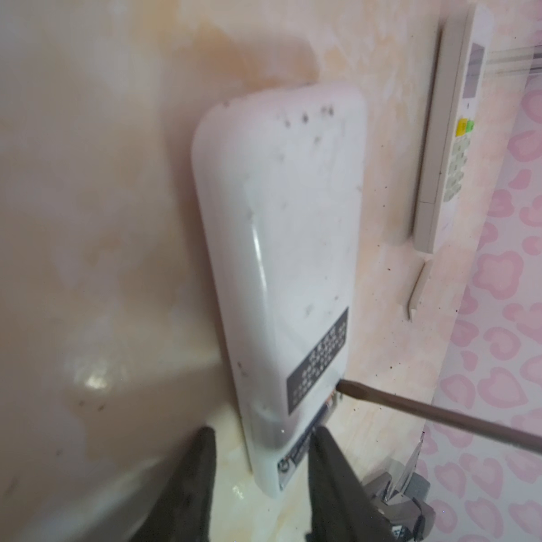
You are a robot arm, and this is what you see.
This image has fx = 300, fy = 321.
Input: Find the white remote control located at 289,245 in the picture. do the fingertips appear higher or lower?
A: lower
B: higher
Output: A
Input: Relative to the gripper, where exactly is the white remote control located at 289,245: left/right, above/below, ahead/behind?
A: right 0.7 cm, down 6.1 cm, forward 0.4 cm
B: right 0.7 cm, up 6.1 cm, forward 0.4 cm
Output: B
